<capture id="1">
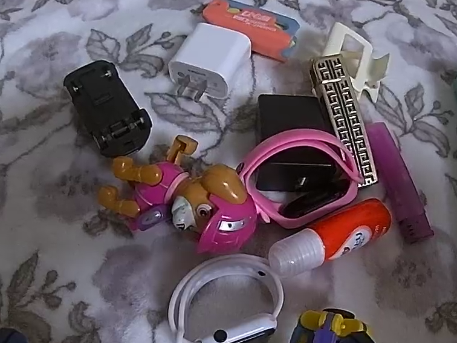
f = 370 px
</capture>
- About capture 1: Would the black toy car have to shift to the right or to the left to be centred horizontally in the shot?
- right
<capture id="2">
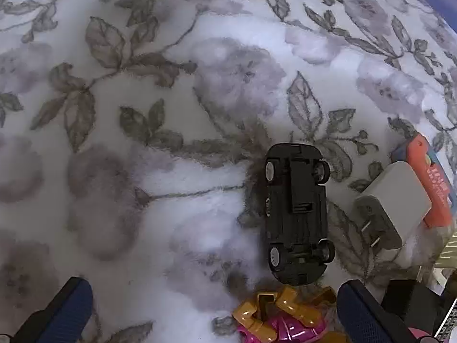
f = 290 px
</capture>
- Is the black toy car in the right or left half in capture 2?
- right
